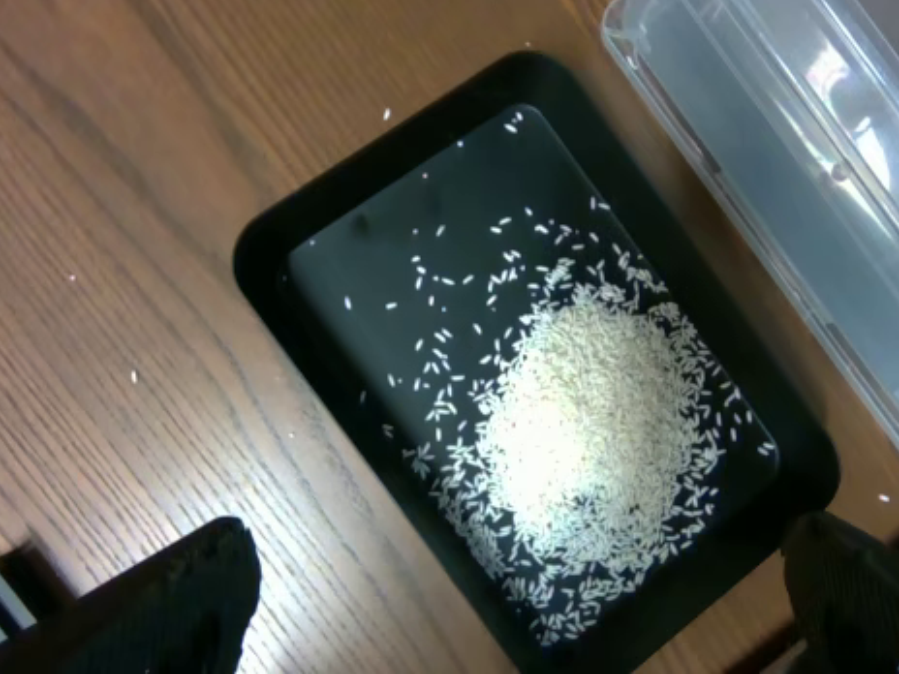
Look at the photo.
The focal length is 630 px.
### How far to the side of the end effector does the black tray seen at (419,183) lie?
Options: 5.1 cm to the right | 5.1 cm to the left
5.1 cm to the left

### What forward advance puts the fingertips level with the black tray?
Options: 25.9 cm | 13.9 cm
25.9 cm

